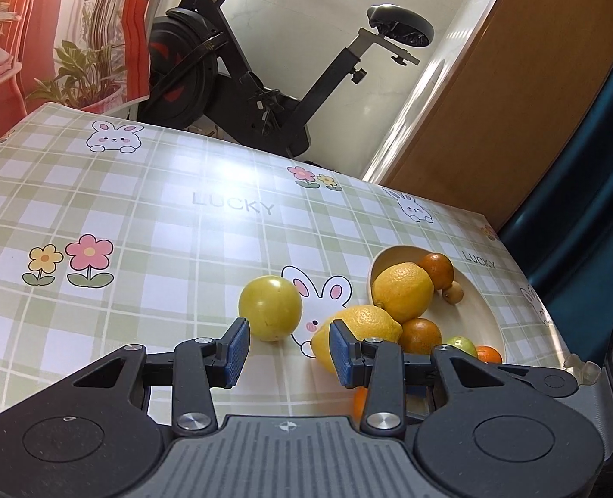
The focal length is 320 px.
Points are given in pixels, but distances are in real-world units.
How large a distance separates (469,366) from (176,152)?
37.4 cm

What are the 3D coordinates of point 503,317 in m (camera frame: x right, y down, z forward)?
(0.289, 0.099, 0.400)

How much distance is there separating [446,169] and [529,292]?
32.6cm

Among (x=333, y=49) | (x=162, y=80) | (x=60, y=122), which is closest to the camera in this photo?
(x=60, y=122)

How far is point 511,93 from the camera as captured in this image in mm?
514

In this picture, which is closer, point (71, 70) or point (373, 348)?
point (373, 348)

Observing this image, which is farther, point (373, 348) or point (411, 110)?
point (411, 110)

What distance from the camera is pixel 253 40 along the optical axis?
1.107 m

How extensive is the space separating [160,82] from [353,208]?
96.3 cm

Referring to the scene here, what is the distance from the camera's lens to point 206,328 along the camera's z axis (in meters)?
0.221

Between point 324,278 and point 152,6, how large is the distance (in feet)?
3.585

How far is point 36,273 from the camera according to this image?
17.8 centimetres

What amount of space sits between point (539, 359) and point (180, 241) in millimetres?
501

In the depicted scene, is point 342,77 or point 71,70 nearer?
point 71,70

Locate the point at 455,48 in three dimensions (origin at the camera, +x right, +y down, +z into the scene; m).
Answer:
(0.394, -0.517, 0.651)

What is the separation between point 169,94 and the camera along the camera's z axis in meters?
1.004

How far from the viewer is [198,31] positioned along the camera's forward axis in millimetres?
850

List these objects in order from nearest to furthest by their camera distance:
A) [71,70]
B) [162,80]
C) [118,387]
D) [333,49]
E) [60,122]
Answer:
[118,387] → [60,122] → [71,70] → [162,80] → [333,49]

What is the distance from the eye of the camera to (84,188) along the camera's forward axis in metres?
0.253

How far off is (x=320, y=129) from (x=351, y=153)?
0.164 metres

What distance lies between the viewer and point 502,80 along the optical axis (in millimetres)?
505

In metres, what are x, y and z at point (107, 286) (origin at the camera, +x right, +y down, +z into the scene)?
(-0.146, 0.028, 0.204)

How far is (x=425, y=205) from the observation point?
55.2 cm
